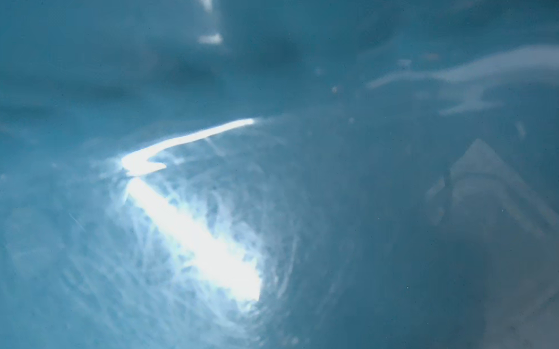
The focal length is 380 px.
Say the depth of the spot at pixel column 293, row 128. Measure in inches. 3.2
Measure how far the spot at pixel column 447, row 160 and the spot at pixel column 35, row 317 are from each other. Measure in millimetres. 106
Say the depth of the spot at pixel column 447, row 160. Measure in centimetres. 7.0
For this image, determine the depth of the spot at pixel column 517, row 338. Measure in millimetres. 72
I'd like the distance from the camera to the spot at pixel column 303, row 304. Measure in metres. 0.087
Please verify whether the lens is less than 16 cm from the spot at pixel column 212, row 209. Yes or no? yes
